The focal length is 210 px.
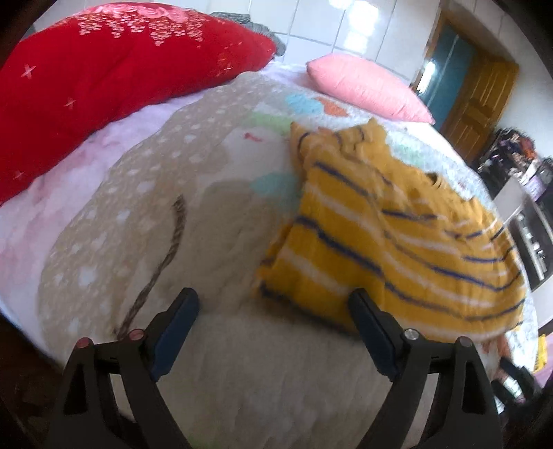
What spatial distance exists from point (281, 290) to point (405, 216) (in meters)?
0.14

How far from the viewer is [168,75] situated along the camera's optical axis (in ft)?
0.86

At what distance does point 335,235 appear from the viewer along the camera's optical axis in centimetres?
12.0

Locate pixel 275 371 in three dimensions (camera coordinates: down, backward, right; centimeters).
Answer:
(8.3, -10.4, 0.1)

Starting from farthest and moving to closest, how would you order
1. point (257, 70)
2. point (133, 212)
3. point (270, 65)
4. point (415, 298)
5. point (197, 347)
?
point (270, 65), point (257, 70), point (133, 212), point (415, 298), point (197, 347)

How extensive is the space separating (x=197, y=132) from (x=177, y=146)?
0.04 m

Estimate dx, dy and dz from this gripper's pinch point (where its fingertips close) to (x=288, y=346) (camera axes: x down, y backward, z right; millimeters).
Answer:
(36, 17, 9)

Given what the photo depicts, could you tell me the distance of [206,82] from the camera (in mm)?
349

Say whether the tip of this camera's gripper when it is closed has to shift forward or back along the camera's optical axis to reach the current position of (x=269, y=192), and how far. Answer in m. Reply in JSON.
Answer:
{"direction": "forward", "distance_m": 0.070}

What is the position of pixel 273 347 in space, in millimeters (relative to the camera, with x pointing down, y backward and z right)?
(70, -112, -1)

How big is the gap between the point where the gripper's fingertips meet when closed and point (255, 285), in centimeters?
1.4

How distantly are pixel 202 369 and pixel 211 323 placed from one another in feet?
0.10

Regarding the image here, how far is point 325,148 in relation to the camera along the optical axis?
14.4 cm

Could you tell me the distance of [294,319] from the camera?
4.89 inches

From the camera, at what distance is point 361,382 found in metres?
0.10

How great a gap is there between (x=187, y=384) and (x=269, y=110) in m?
0.40

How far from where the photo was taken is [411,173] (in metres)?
0.23

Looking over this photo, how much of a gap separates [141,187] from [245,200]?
10.3cm

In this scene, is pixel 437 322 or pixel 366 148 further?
pixel 366 148

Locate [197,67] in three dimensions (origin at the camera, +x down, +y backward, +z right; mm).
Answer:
(-311, -299, -147)

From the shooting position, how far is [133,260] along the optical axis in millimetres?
127

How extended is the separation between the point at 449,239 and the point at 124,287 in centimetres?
30.6

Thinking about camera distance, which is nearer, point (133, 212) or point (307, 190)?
point (307, 190)

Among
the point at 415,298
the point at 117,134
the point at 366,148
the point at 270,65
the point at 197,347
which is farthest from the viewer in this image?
the point at 270,65

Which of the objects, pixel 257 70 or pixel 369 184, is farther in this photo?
pixel 257 70

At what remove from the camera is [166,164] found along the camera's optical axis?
0.20 meters

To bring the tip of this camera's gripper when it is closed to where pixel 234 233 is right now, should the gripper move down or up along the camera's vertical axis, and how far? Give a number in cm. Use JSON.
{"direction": "up", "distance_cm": 3.1}
